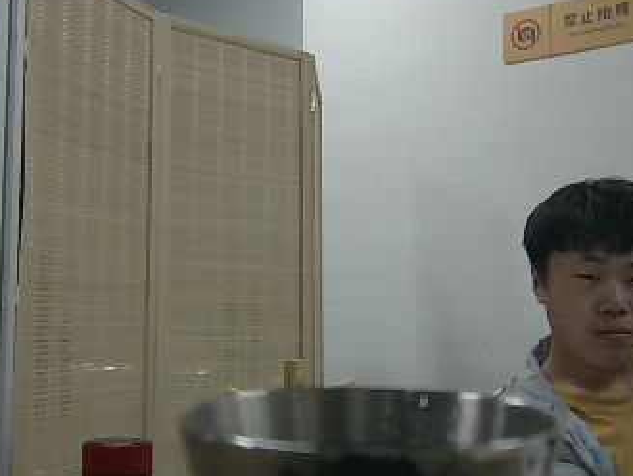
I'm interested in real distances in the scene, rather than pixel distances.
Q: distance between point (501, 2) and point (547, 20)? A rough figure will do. About 16 cm.
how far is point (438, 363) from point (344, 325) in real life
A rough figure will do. About 35 cm.
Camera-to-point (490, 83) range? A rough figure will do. About 263 cm.
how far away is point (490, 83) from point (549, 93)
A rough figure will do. About 19 cm.
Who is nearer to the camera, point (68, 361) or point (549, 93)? Point (68, 361).
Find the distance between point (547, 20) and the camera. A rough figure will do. About 255 cm.
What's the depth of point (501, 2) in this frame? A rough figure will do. About 264 cm.
